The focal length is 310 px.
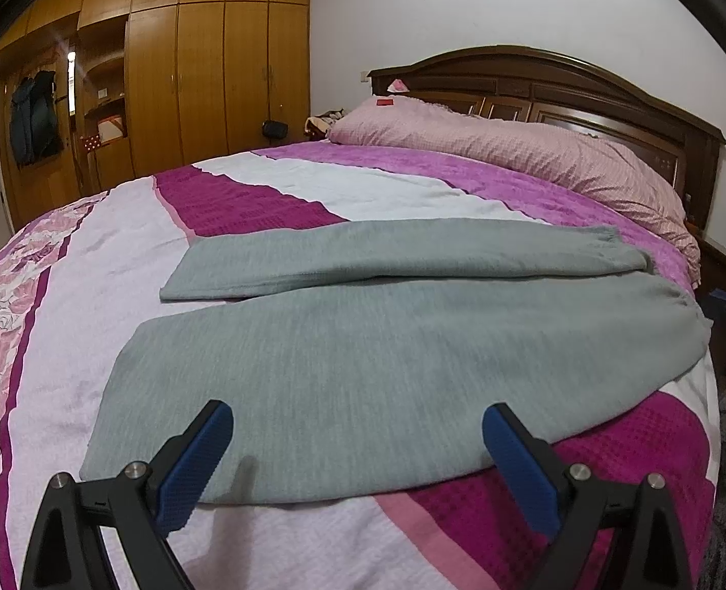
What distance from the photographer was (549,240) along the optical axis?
336 mm

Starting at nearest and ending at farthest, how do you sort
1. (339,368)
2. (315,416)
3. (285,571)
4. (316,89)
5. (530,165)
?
1. (285,571)
2. (315,416)
3. (339,368)
4. (530,165)
5. (316,89)

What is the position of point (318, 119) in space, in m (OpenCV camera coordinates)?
(-0.289, -1.190, 1.862)

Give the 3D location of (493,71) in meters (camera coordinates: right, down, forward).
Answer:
(0.683, -1.177, 1.223)

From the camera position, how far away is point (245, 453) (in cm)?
11.8

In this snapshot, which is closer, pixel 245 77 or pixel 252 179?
pixel 252 179

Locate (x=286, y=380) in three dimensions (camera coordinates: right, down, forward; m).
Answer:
(-0.040, 0.045, 0.157)

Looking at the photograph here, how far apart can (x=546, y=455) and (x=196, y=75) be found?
9.452 ft

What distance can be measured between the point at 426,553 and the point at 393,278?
19.7cm

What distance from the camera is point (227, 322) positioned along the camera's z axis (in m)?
0.197

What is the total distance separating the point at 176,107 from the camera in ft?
6.033

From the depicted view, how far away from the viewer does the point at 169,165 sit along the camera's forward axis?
2.037 m

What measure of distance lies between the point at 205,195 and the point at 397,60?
1898mm

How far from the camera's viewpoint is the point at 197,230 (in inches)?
14.14

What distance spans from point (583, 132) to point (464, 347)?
1390 mm

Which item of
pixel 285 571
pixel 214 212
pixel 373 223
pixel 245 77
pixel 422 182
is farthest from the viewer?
pixel 245 77

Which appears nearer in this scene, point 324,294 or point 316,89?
point 324,294

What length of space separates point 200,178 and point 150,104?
1.951m

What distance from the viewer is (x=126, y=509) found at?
0.142ft

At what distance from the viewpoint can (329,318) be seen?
0.667 ft

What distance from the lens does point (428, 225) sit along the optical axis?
1.200 feet

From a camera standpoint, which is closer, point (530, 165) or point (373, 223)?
point (373, 223)

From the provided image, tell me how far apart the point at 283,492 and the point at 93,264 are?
37.3cm
